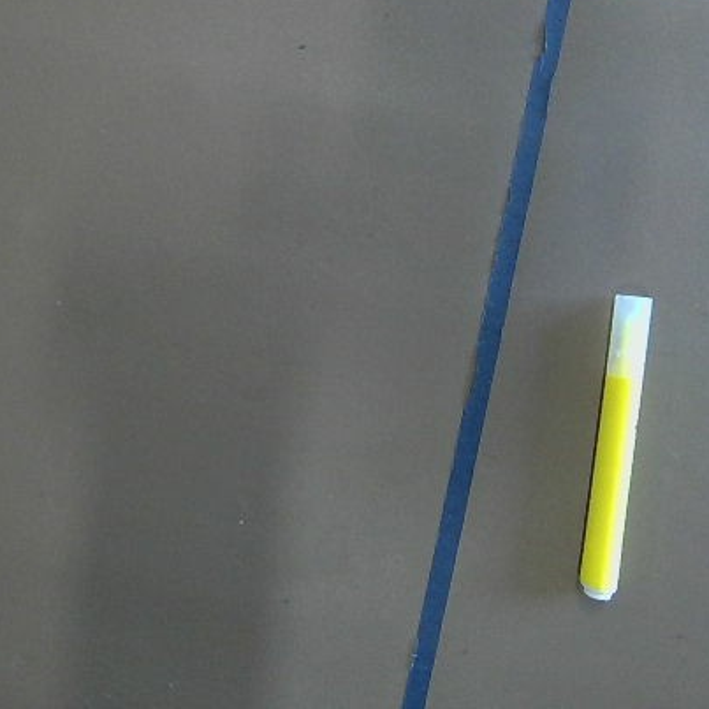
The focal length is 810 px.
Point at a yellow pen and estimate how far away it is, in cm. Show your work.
Pixel: (600, 558)
Edges: (596, 599), (634, 296)
Span in the image = sqrt((634 - 596)**2 + (599 - 296)**2) = 305 px
Actual span ~ 13.2 cm
Depth = focal length * actual span / span in the image = 810 * 13.2 / 305 = 35.1 cm
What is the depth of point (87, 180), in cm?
37.7
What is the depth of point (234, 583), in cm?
37.1
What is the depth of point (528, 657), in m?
0.36
